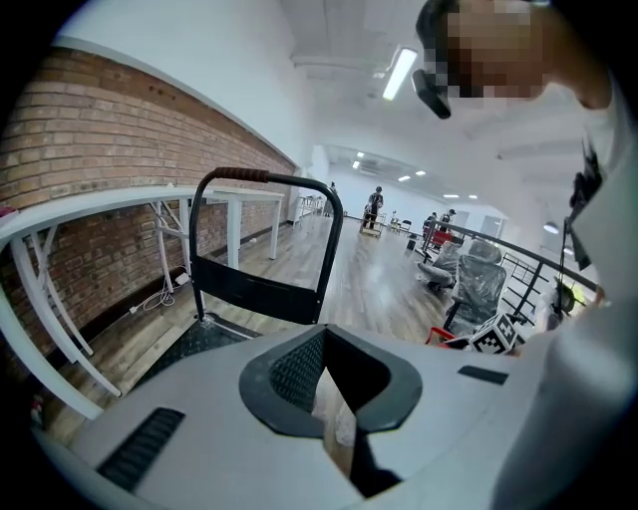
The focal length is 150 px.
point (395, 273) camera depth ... 2.106 m
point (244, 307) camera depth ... 0.472 m
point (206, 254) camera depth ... 1.304 m
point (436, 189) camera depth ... 4.308 m
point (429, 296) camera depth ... 1.620 m
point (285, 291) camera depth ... 0.431 m
